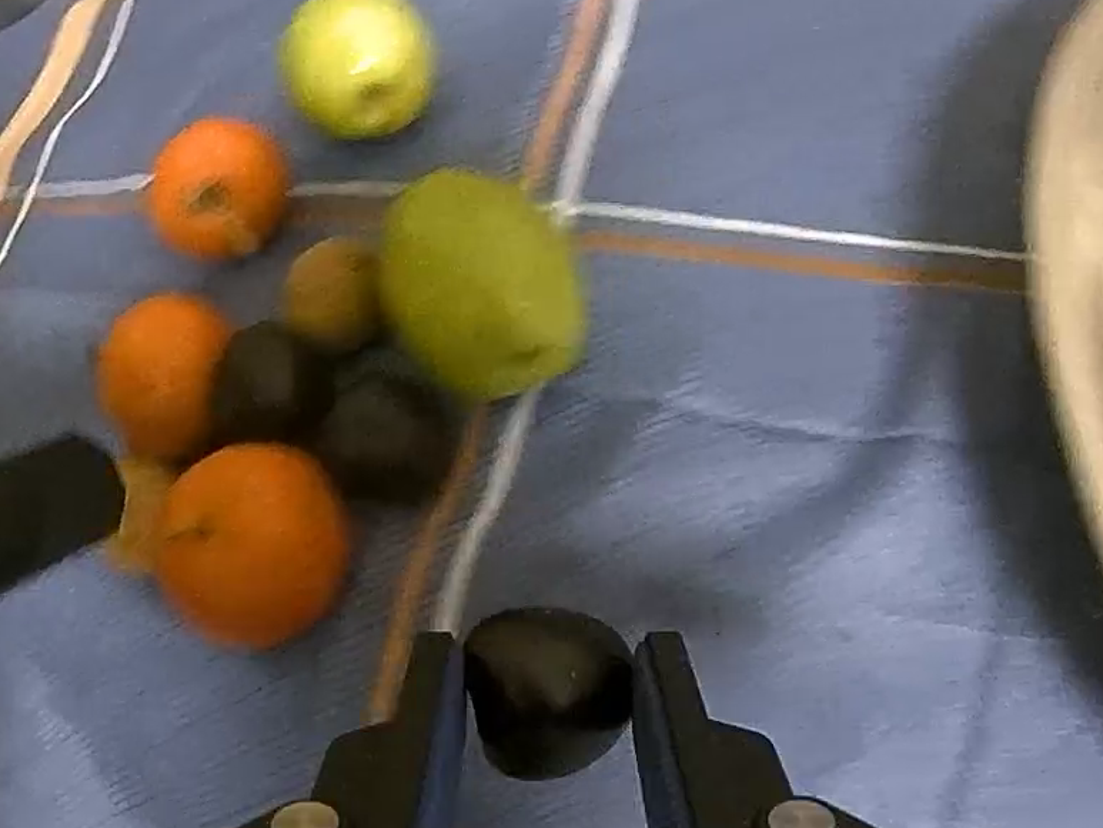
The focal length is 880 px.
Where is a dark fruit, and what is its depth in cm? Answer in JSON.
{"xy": [545, 674], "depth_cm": 11.7}
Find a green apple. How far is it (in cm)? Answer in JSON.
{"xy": [356, 49], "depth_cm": 19.3}
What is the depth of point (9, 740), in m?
0.18
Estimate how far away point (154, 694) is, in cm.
17.6
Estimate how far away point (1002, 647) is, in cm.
13.4
